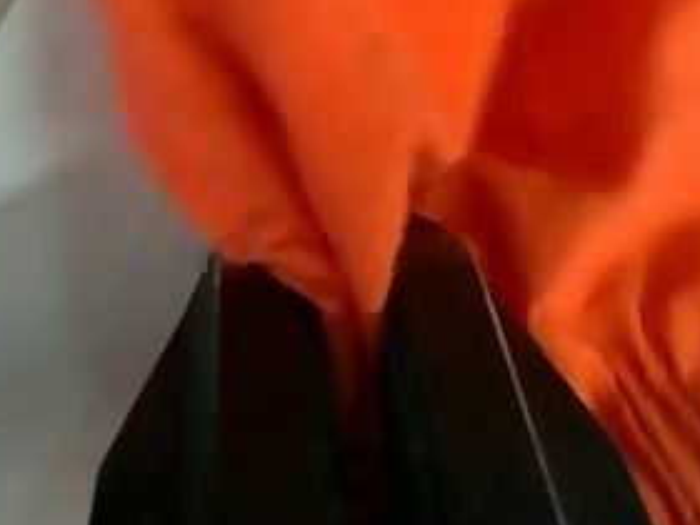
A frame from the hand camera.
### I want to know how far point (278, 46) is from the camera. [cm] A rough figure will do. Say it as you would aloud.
Seven centimetres

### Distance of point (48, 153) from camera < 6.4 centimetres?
No

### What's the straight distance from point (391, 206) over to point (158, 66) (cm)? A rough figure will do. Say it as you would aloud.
Two centimetres

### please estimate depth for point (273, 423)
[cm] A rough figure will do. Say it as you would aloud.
Six centimetres

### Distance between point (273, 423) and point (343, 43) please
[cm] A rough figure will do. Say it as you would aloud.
Three centimetres

